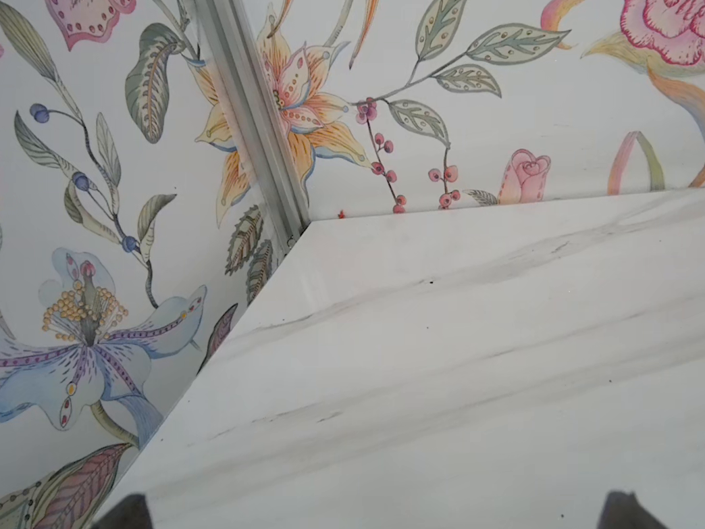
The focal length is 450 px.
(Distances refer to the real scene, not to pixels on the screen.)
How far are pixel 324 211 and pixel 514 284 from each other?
11.42 inches

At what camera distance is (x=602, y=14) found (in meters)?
0.385

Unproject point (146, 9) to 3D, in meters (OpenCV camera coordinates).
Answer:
(-0.174, -0.204, 0.399)

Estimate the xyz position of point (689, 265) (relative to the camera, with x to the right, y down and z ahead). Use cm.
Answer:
(23.7, 0.0, 30.6)

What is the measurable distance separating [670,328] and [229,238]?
392 millimetres

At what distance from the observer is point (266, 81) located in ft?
1.653

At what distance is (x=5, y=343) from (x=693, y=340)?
0.409m

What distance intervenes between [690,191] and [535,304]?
199mm

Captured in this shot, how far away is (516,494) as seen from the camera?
21.1 cm

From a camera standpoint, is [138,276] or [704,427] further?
[138,276]

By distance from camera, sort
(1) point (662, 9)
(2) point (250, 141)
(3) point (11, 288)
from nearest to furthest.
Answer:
1. (3) point (11, 288)
2. (1) point (662, 9)
3. (2) point (250, 141)

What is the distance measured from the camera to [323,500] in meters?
0.236

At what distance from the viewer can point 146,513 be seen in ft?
0.318

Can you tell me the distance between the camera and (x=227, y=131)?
490mm

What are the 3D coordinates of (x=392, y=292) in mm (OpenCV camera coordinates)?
(33, 22, 373)

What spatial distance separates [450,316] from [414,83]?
0.814 ft

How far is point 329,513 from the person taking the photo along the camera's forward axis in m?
0.230

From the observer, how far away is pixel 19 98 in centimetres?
30.2

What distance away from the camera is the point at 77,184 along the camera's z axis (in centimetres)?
33.3

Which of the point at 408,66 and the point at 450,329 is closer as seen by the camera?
the point at 450,329

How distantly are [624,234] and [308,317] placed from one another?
0.264 meters

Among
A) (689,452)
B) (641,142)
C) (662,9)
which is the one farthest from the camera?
(641,142)

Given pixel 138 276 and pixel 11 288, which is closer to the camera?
pixel 11 288
